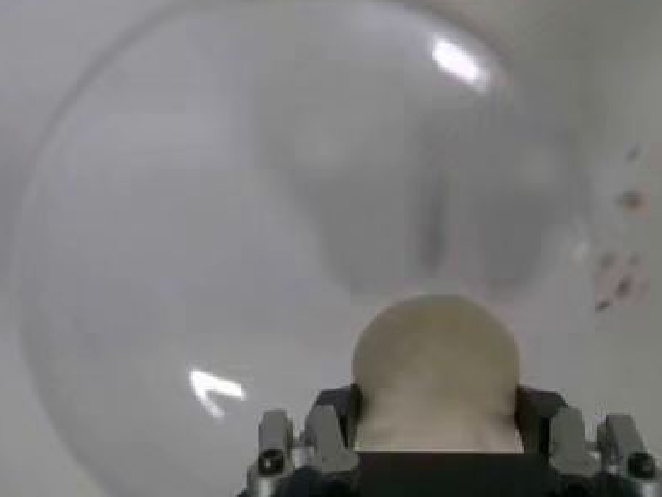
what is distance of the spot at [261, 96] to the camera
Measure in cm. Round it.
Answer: 33 cm
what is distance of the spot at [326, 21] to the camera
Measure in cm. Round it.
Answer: 32 cm
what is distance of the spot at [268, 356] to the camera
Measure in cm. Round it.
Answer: 33 cm
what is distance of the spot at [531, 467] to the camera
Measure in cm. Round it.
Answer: 15 cm
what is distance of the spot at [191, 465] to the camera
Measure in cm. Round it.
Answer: 33 cm
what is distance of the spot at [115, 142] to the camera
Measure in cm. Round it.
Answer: 32 cm
